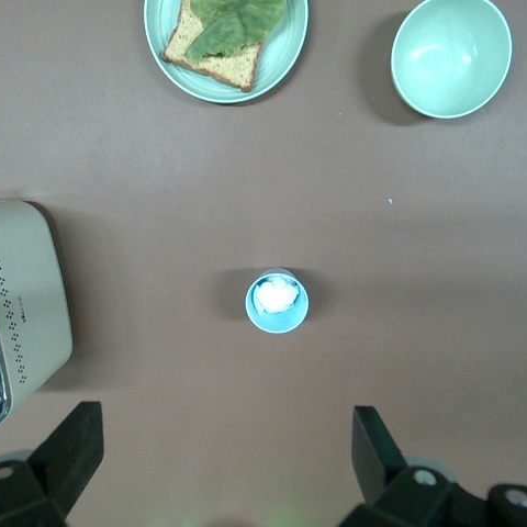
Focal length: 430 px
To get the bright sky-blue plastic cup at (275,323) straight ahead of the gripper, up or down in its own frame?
To aim directly at the bright sky-blue plastic cup at (275,323), the end effector must shift, in its own frame, down.
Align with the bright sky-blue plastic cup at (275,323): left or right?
To line up with the bright sky-blue plastic cup at (275,323), the gripper must shift right.
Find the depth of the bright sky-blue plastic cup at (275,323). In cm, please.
The range from the camera to the bright sky-blue plastic cup at (275,323) is 54.8 cm.
